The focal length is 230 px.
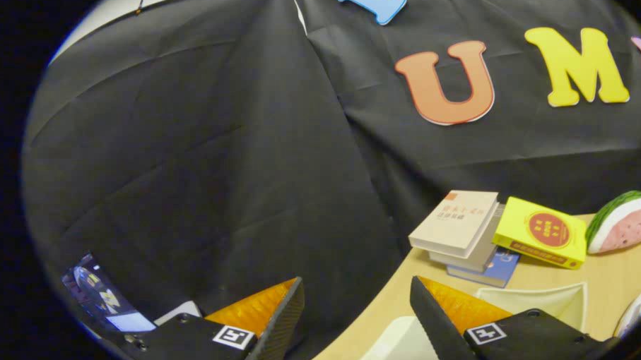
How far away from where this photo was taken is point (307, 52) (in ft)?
2.52

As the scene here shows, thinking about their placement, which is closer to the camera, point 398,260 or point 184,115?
point 184,115

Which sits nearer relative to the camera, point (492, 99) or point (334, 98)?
point (492, 99)

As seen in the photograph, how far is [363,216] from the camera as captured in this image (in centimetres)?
91.5

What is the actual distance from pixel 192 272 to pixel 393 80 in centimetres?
107.8

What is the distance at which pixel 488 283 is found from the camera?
0.37 meters

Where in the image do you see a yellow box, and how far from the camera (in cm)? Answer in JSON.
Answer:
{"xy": [541, 232], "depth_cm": 32.7}

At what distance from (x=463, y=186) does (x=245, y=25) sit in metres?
1.09

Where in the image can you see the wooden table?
(608, 274)

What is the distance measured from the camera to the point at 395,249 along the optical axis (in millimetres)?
1004

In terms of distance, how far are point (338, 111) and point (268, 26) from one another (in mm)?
511

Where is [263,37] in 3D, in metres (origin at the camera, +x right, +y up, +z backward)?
(-0.246, 0.602, -0.670)

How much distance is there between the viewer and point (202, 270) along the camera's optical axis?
66.8 centimetres

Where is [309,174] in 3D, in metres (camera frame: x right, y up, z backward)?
(-0.038, 0.024, -0.808)

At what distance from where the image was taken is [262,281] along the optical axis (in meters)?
0.75

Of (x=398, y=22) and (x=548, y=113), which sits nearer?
(x=548, y=113)

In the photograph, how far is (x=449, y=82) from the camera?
59.1 centimetres

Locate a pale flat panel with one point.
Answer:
[548,299]

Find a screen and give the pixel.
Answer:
(103,303)

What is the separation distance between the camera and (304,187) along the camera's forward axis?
802 millimetres

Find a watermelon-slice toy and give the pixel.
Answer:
(622, 222)

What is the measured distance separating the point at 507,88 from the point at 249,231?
997 mm
